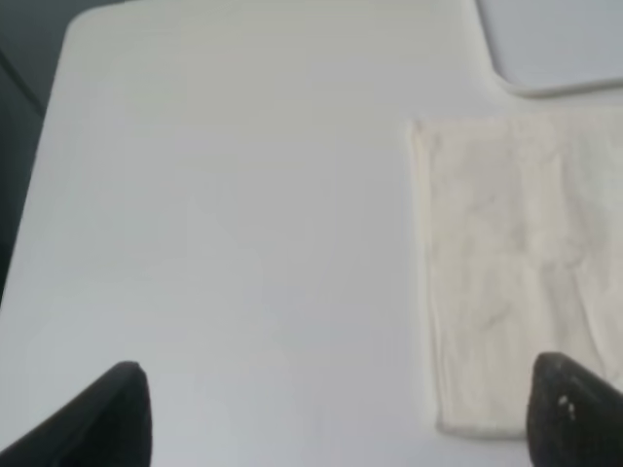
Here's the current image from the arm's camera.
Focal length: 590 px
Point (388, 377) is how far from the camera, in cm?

37.2 cm from the camera.

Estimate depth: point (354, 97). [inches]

About 20.0 in.

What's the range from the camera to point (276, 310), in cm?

Looks like 40.9 cm.

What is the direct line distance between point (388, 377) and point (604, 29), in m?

That's roughly 0.358 m.

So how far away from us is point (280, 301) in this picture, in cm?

Estimated at 41.3 cm.

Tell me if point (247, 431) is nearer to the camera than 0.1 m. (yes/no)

No.

